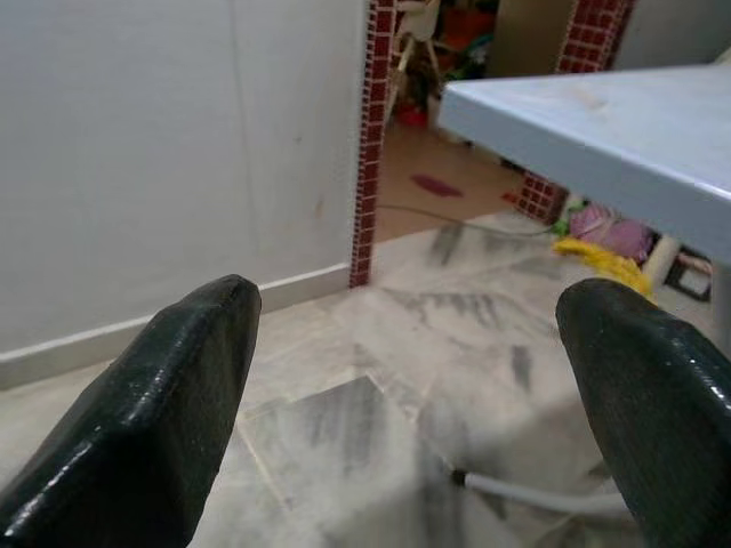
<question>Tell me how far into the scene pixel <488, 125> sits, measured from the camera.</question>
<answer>17.2 in</answer>
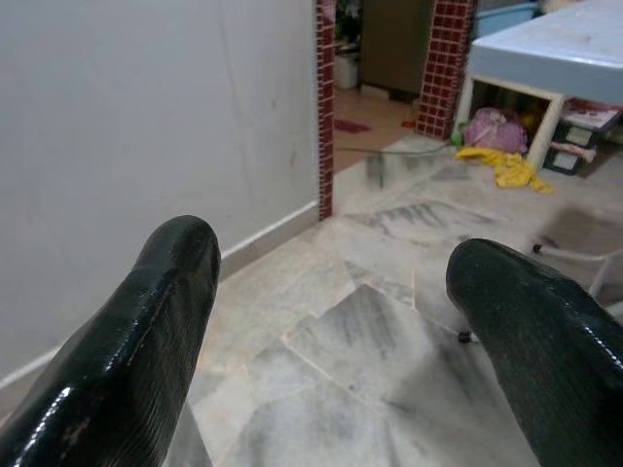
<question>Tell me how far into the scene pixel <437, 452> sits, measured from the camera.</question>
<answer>31.7 in</answer>
